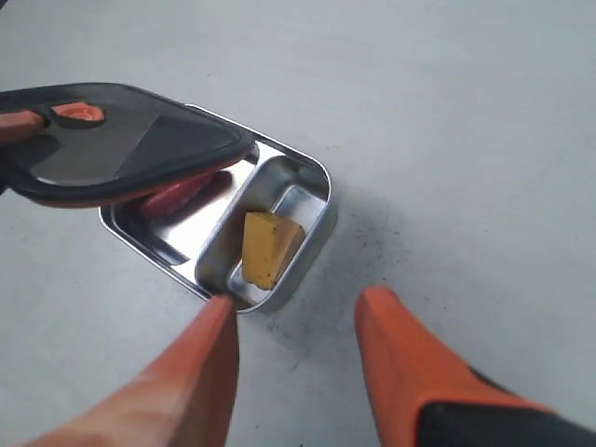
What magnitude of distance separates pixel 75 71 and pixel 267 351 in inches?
19.98

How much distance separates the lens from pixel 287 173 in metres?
0.45

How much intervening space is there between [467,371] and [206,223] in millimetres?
422

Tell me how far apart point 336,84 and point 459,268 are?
0.24 meters

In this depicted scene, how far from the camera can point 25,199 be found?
59.3cm

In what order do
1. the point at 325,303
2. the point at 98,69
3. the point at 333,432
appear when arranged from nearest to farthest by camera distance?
1. the point at 333,432
2. the point at 325,303
3. the point at 98,69

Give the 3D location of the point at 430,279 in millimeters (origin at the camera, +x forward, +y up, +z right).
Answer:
(385, -63, 112)

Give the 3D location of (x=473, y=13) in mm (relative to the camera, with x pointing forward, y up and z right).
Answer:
(480, 197, 183)

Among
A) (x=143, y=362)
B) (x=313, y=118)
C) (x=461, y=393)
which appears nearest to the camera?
(x=461, y=393)

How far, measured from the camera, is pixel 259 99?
53.1 cm

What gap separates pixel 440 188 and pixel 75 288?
1.305ft

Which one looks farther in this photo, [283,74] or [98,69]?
[98,69]

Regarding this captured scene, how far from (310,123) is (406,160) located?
115 mm

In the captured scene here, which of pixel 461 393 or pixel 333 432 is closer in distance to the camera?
pixel 461 393

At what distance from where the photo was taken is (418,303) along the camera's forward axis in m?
0.38

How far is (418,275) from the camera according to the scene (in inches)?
15.32

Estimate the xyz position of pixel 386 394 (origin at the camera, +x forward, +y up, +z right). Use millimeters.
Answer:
(96, -39, 19)

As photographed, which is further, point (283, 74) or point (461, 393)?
point (283, 74)

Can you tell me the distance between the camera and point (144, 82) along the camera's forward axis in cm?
60.9

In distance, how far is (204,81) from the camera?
0.57m

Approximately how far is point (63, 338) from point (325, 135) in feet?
1.14

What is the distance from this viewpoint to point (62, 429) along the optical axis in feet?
0.21

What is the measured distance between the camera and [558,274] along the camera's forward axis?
35.5 cm
